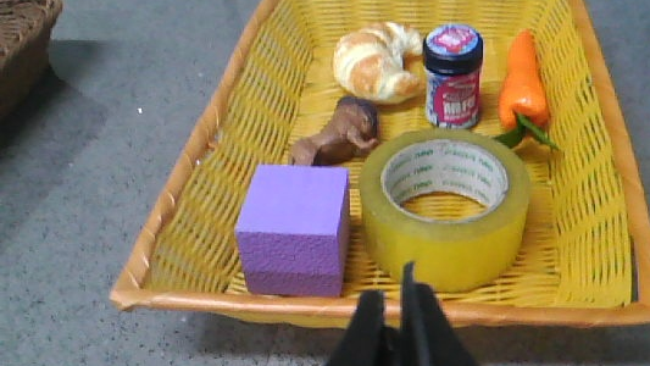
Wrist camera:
Treating the picture as a map oriented with south at the top, which is further south: the bread roll located at (370,55) or the tape located at (461,254)?

the bread roll

Scanning the image from right to left, would you reach the purple block located at (294,220) before or after the gripper?

after

Splitting the image down the middle and listing items per half, on which half's list, left or right, does the tape located at (461,254) not appear?

left

Suppose each object is pasted where the other one was. Is the purple block located at (294,220) now to the left or right of the tape located at (461,254)?

right

